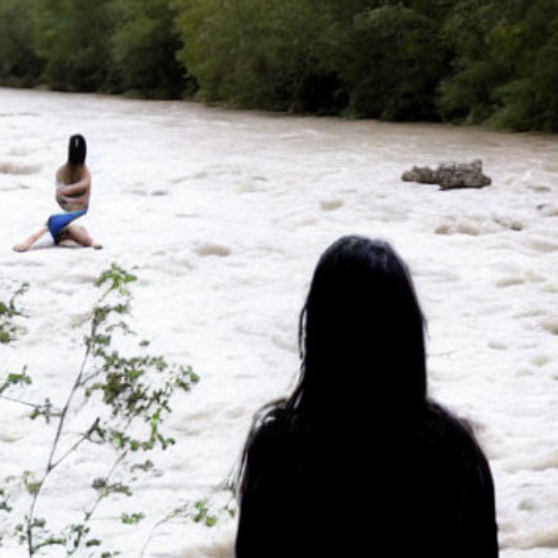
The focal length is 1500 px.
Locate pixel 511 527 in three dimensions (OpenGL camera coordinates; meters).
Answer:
(1.08, -1.15, -6.99)

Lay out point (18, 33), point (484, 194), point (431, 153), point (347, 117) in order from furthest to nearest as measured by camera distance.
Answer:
point (18, 33) → point (347, 117) → point (431, 153) → point (484, 194)

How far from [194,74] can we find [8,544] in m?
30.0

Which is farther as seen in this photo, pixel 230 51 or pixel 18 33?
pixel 18 33

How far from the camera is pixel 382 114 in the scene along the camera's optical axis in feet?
96.1

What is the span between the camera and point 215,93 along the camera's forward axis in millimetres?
35572

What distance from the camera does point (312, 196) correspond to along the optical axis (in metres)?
16.9

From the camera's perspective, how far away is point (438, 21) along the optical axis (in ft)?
92.8

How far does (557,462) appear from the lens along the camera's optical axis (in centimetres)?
786

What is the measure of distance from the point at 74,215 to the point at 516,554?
25.2 feet

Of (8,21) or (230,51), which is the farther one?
(8,21)

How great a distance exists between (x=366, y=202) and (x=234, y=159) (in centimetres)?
522

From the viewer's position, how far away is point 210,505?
735 cm

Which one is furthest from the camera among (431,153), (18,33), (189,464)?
(18,33)

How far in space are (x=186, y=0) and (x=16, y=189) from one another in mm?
20497

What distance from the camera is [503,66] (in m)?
25.3

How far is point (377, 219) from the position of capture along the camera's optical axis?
15.1m

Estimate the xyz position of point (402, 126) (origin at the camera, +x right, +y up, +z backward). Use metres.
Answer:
(2.25, 2.76, -27.04)

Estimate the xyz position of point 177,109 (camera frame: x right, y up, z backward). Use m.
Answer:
(-2.36, 3.94, -34.79)

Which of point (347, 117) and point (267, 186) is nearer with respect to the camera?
point (267, 186)

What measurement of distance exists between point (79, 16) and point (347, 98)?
61.7ft

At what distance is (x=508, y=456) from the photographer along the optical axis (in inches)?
314

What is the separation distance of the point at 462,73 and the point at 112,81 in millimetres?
21546
